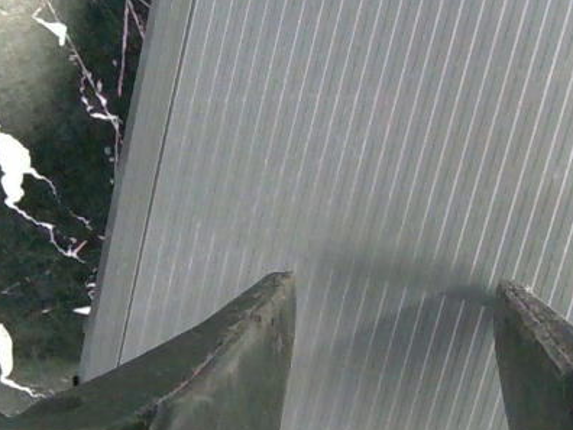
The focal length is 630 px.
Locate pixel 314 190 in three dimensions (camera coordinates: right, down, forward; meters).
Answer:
(0.008, -0.006, 0.165)

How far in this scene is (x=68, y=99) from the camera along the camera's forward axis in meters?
0.259

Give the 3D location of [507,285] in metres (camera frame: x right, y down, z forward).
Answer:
(0.047, 0.015, 0.127)

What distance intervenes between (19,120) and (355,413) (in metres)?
0.169

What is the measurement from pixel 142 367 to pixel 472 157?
0.094 metres

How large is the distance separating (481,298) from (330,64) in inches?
2.78

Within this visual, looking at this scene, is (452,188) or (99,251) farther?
(99,251)

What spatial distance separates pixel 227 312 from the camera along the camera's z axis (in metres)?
0.117

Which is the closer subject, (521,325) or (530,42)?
(521,325)

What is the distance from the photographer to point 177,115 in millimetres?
179

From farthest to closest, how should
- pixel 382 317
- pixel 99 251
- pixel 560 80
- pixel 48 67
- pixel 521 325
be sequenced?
pixel 99 251
pixel 48 67
pixel 382 317
pixel 560 80
pixel 521 325

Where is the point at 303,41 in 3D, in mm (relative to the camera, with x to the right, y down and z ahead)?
(5, -44, 161)

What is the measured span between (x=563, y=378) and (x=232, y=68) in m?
0.120

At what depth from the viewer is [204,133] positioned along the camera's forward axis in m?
0.176

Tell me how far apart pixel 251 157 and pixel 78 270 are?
0.455 ft

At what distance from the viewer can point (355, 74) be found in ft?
0.516

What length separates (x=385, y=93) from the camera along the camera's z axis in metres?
0.155

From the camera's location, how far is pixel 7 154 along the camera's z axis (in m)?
0.255

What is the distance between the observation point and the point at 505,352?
0.121 m

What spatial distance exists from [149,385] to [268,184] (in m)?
0.090

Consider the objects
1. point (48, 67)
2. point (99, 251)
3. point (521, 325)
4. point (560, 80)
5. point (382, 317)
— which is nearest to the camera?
point (521, 325)

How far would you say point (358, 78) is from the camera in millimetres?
157

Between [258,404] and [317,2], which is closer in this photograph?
[258,404]
